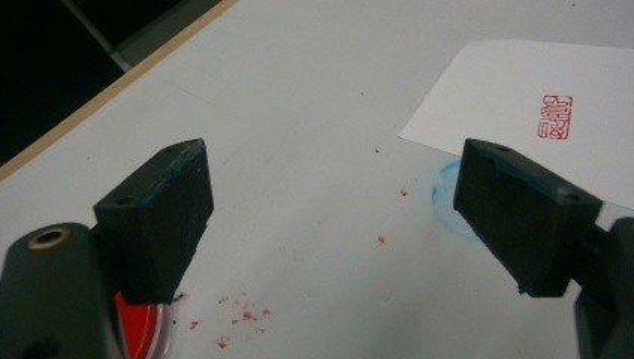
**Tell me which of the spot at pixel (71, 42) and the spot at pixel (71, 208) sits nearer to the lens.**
The spot at pixel (71, 208).

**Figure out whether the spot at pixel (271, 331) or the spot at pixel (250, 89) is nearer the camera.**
The spot at pixel (271, 331).

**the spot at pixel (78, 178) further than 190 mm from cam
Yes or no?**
Yes.

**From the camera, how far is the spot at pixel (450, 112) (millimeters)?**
196 mm.

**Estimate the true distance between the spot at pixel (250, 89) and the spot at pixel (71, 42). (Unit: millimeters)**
1563 mm.

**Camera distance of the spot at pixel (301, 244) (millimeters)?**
176 mm.

